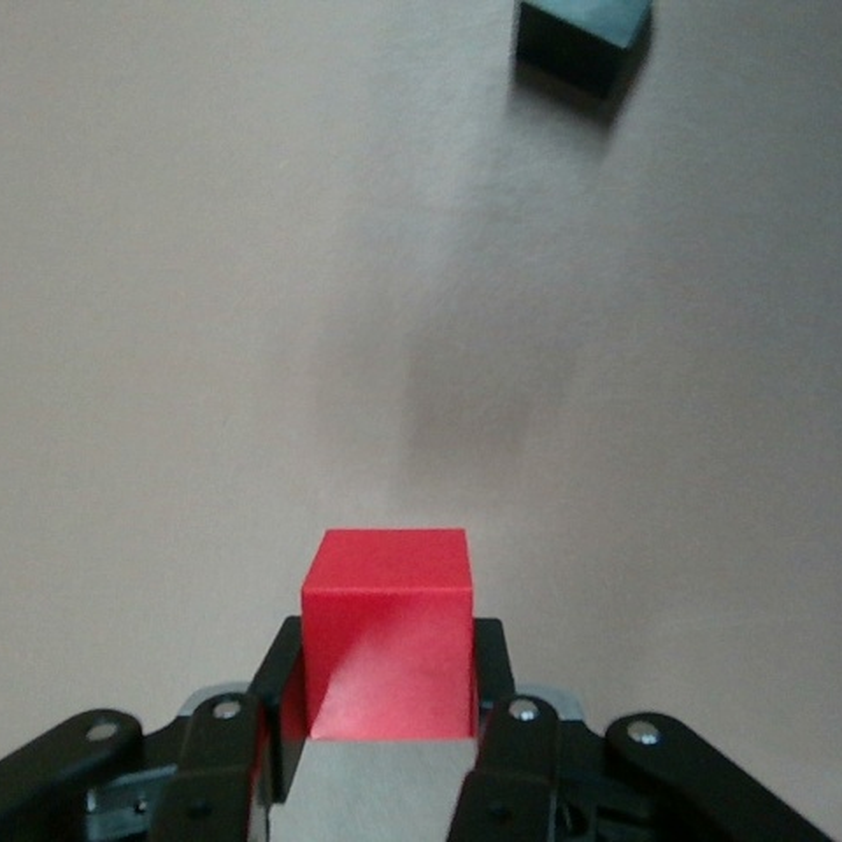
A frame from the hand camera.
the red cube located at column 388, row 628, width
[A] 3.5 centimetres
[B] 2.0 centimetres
A
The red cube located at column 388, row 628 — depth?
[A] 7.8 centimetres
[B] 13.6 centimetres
B
